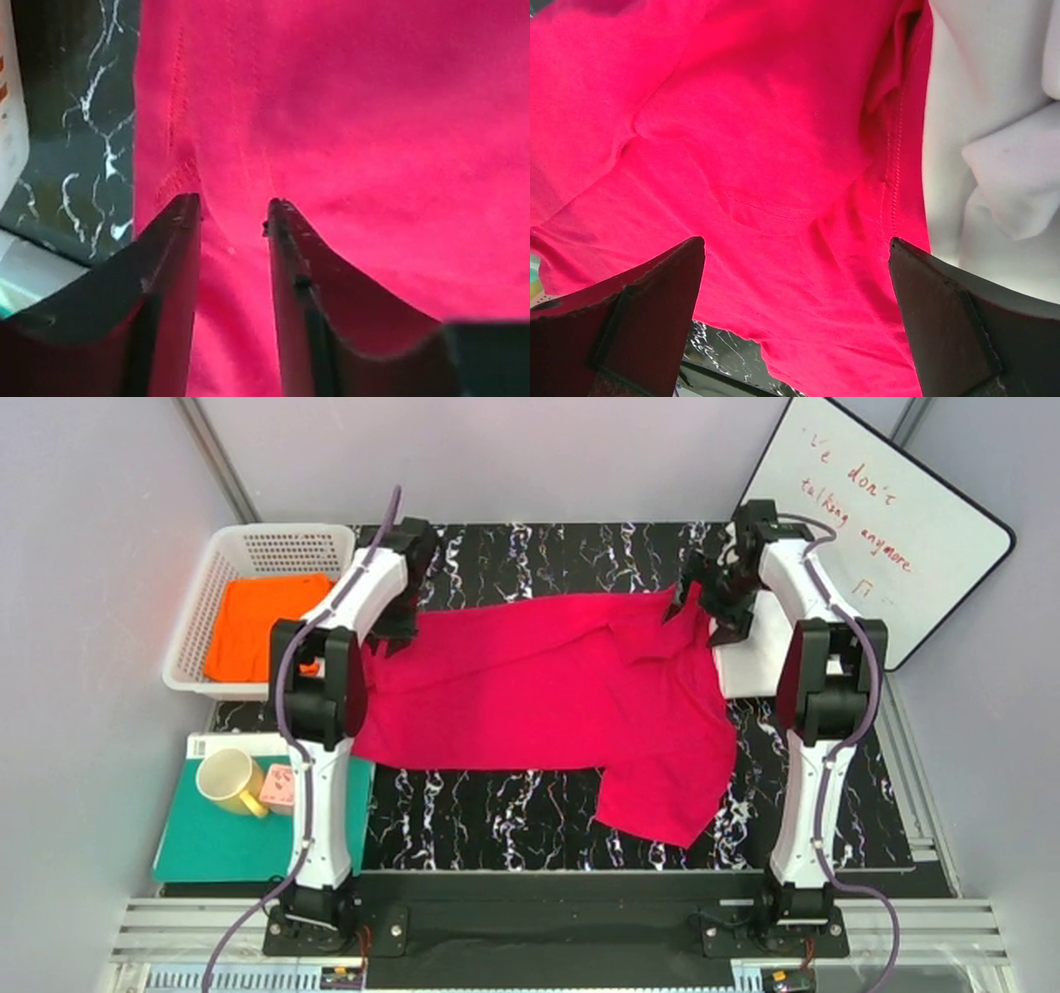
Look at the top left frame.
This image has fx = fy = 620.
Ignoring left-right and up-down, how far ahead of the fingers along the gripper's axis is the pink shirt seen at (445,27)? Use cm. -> approx. 3.7 cm
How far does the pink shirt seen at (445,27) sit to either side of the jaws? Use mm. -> right 53 mm
